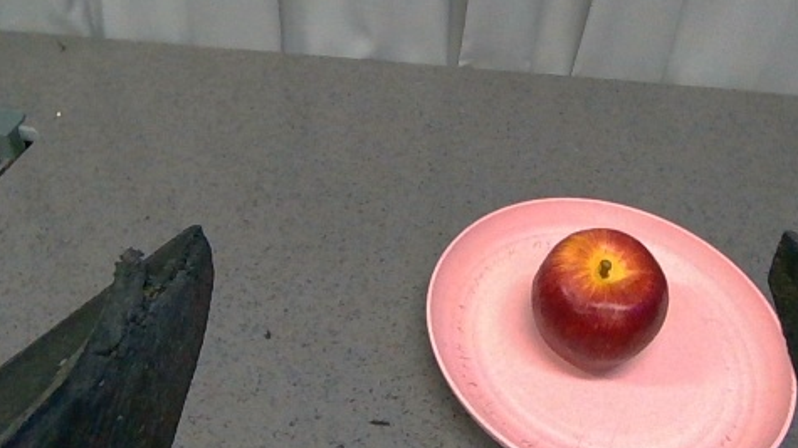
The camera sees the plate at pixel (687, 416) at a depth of 0.388 metres.
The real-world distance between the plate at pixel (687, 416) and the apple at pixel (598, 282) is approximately 0.095 metres.
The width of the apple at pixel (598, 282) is 0.082 metres.
